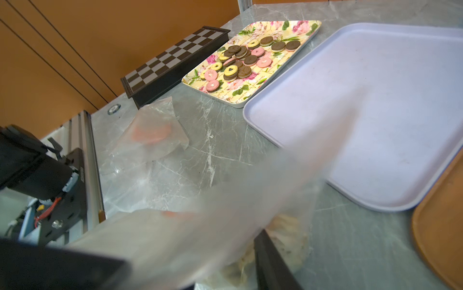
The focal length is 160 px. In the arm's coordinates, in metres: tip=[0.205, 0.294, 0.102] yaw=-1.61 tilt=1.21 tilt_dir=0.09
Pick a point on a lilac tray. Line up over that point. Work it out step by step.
Lilac tray: pixel (375, 88)
Going straight down, the gripper lands at: (254, 259)
Gap right in the picture ~ 0.194 m
Gap up in the picture ~ 0.184 m
Picture right, in the arm's axes = (cos(yaw), sin(yaw)) = (cos(-1.61), sin(-1.61)) = (-0.039, -0.999)
Picture up, in the arm's axes = (-sin(yaw), cos(yaw)) = (0.999, -0.039)
Move = gap right * picture right + gap up * picture up = 0.194 * (-0.039, -0.999) + 0.184 * (0.999, -0.039) = (0.176, -0.201) m
Target = tip + move = (0.205, 0.294) + (0.176, -0.201) = (0.381, 0.093) m
Distance to move = sqrt(0.176**2 + (-0.201)**2) = 0.267 m
Lined up to begin with (within 0.02 m)? 0.267 >= 0.02, so no
